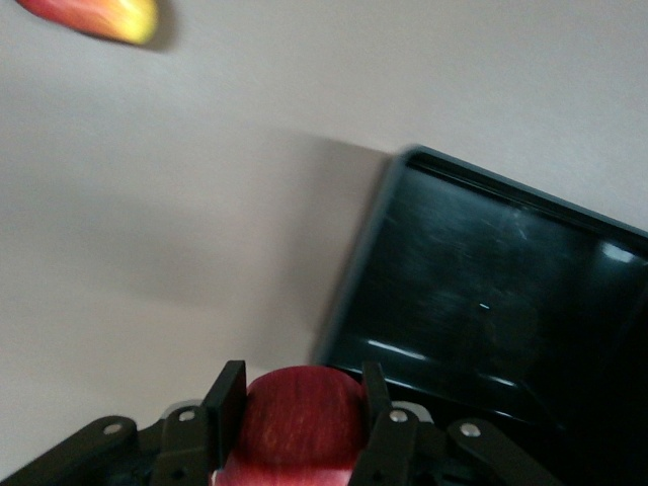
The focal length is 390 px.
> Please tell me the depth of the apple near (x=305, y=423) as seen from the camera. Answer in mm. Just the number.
122
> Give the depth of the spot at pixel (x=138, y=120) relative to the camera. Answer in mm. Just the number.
355
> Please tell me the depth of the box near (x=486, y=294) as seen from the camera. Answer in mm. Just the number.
404
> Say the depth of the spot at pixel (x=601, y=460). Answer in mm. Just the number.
397
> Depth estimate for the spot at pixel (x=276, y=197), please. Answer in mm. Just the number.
375
